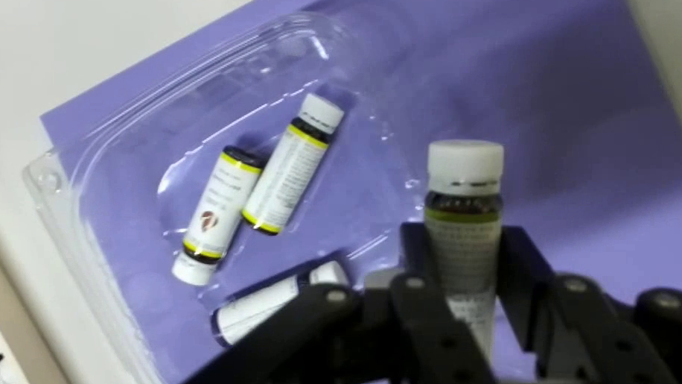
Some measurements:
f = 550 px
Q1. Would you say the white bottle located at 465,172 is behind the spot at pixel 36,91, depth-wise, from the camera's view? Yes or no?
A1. no

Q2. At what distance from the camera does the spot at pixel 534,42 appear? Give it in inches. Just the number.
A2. 11.1

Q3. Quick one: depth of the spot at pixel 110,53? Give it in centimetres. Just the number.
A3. 32.8

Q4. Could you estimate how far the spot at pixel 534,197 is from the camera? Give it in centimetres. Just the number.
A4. 28.5

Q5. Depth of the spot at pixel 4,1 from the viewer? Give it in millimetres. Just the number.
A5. 339

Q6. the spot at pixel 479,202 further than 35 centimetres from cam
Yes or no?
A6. no

